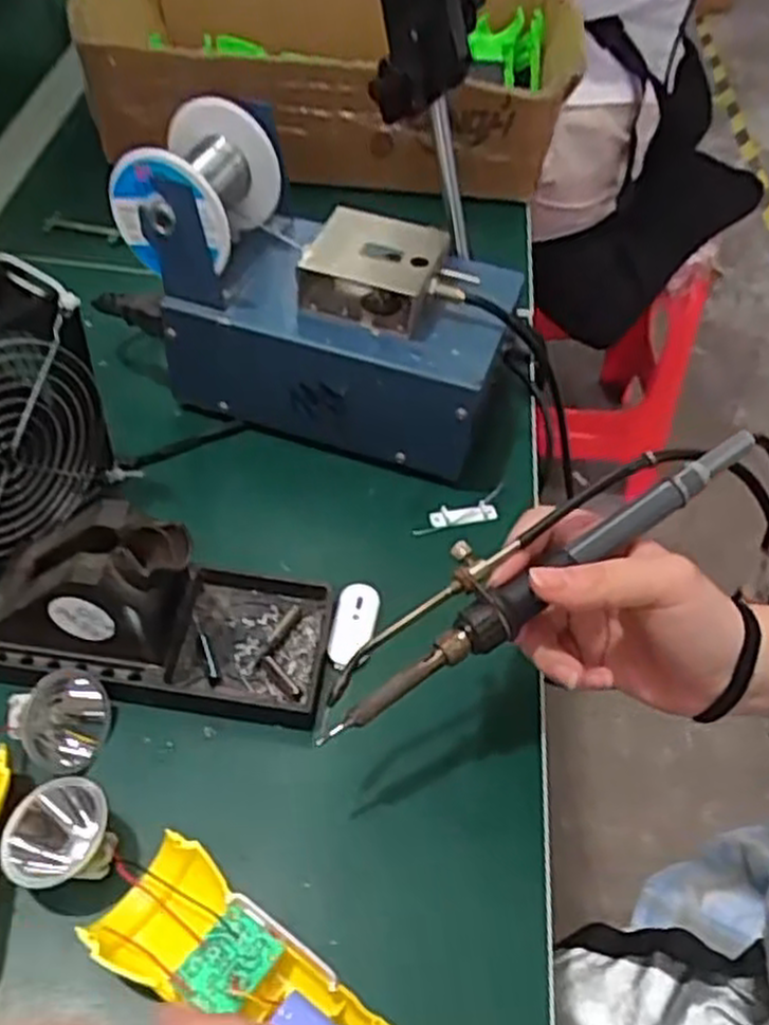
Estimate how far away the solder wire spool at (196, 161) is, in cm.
43.8
